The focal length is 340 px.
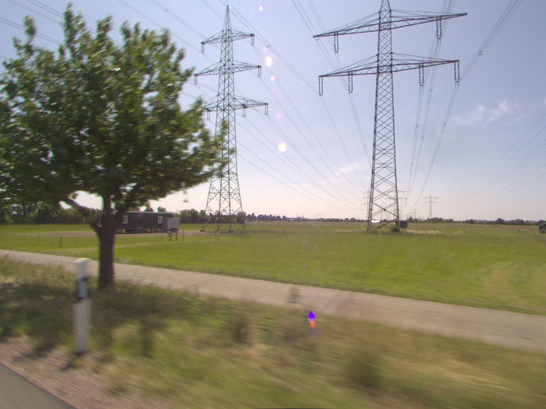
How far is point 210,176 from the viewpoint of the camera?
358 inches

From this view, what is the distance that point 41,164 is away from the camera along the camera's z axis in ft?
22.7

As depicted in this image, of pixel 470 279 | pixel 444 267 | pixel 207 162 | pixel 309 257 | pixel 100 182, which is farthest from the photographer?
pixel 309 257

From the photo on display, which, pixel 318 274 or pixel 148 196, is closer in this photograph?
pixel 148 196

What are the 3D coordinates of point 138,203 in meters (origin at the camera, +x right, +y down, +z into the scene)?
(-3.82, -0.01, 9.77)

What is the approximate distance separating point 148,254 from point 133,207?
1357 centimetres

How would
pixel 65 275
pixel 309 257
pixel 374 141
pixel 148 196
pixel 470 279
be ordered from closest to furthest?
pixel 148 196, pixel 65 275, pixel 470 279, pixel 309 257, pixel 374 141

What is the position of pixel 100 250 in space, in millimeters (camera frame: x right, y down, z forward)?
(-4351, 1129, 8732)

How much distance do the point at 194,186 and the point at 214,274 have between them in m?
6.47

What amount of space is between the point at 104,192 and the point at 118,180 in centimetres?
97

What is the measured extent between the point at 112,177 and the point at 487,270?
16403 mm

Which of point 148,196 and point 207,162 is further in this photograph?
point 148,196

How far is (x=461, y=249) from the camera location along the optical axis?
2450 cm

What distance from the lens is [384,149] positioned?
53.0 metres

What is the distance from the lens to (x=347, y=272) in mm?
14102

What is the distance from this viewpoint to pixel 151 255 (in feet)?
71.6

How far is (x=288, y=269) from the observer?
1527cm

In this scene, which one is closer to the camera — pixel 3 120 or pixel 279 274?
pixel 3 120

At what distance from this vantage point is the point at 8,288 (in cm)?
732

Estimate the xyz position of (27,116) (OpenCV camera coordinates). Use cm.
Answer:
(-439, -151, 631)

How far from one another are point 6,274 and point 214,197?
54.5 metres

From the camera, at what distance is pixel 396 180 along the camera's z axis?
51.9 meters

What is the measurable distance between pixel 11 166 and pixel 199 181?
12.7 ft
